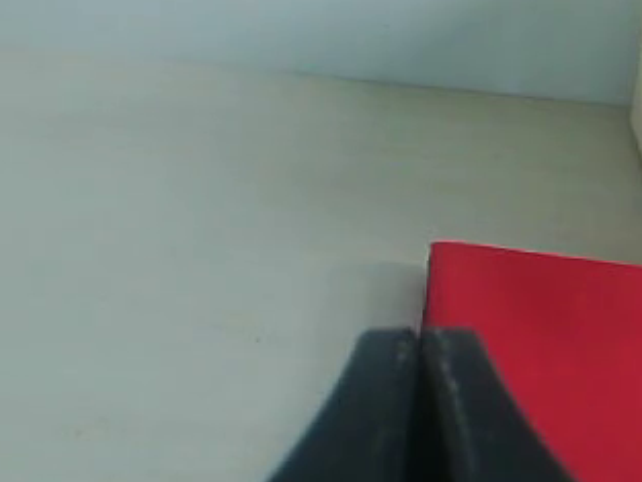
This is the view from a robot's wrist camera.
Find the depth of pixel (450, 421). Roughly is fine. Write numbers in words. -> Ninety-four millimetres.
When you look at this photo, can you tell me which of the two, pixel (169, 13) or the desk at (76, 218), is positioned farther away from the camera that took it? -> Pixel (169, 13).
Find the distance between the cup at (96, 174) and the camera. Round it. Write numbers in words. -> Can't see any cup.
